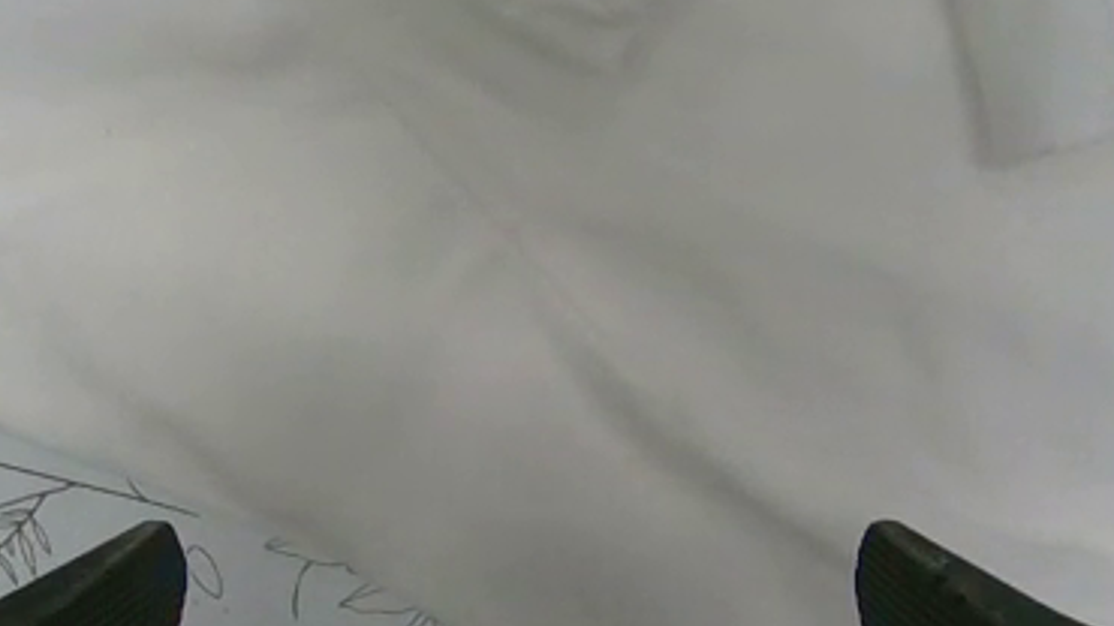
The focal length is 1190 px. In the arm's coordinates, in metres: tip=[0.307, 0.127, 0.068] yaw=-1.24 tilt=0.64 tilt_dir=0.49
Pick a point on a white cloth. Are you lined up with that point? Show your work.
White cloth: at (230, 203)
Where the gripper would land if lowered straight down: (561, 434)
Gap right in the picture: about -0.056 m
Gap up in the picture: about 0.039 m
Picture right, in the arm's axes = (cos(yaw), sin(yaw)) = (cos(-1.24), sin(-1.24)) = (0.325, -0.946)
Picture up, in the arm's axes = (-sin(yaw), cos(yaw)) = (0.946, 0.325)
Move = gap right * picture right + gap up * picture up = -0.056 * (0.325, -0.946) + 0.039 * (0.946, 0.325) = (0.019, 0.066) m
New position = tip + move = (0.307, 0.127) + (0.019, 0.066) = (0.326, 0.193) m
Length of the move = sqrt(0.019^2 + 0.066^2) = 0.069 m
Lined up (within 0.02 m)? 0.069 >= 0.02, so no
